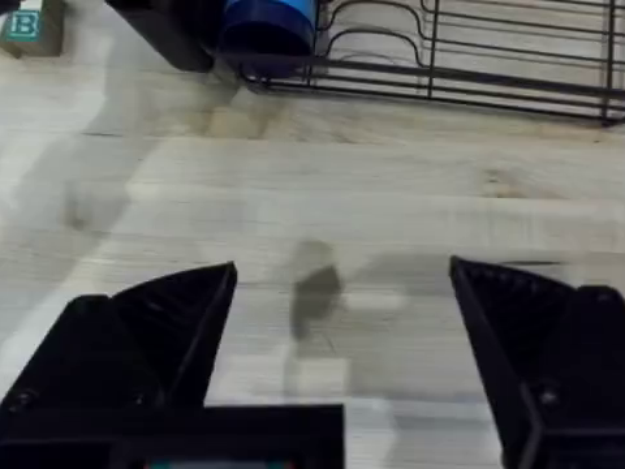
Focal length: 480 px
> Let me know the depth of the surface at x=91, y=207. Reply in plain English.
The depth is 45.0 centimeters.
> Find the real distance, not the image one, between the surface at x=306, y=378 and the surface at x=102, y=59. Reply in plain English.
My estimate is 35.9 centimeters.
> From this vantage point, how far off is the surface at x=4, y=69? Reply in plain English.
Maybe 47.2 centimeters.
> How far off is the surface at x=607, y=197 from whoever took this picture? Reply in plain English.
The surface at x=607, y=197 sits about 42.3 centimeters away.
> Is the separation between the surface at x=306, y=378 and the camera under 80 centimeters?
yes
